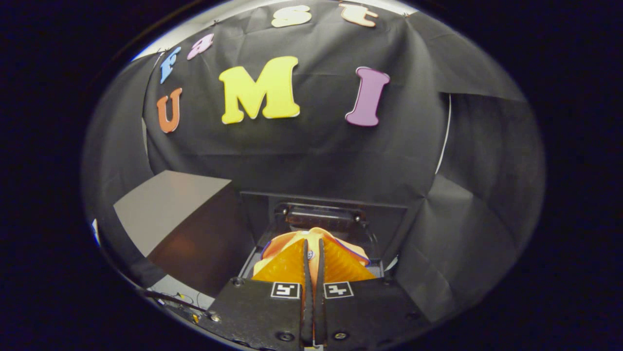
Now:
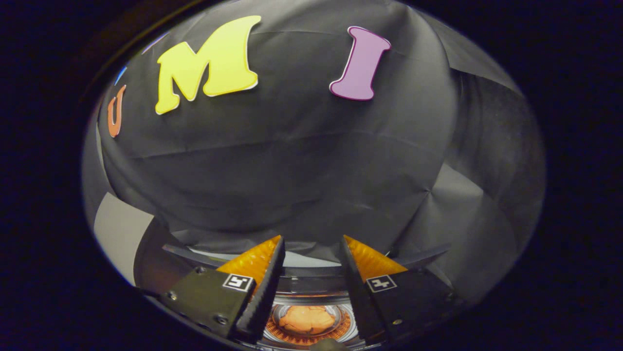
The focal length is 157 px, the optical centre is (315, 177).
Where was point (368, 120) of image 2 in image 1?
[375, 141]
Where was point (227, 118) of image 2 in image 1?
[276, 134]
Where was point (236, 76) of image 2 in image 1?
[286, 106]
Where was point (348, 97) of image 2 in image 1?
[359, 124]
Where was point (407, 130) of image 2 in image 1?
[404, 147]
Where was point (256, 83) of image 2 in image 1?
[298, 112]
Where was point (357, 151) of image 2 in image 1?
[367, 164]
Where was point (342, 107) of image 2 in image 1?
[355, 131]
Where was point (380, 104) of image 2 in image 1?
[384, 128]
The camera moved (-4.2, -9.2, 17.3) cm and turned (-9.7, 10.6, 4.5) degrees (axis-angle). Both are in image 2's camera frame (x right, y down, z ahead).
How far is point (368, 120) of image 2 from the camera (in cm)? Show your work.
Same point in image 1: (375, 141)
Lens distortion: too large to triangulate
Depth ≈ 42.4 cm
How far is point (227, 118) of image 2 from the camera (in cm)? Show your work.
Same point in image 1: (276, 134)
Lens distortion: too large to triangulate
Depth ≈ 34.2 cm
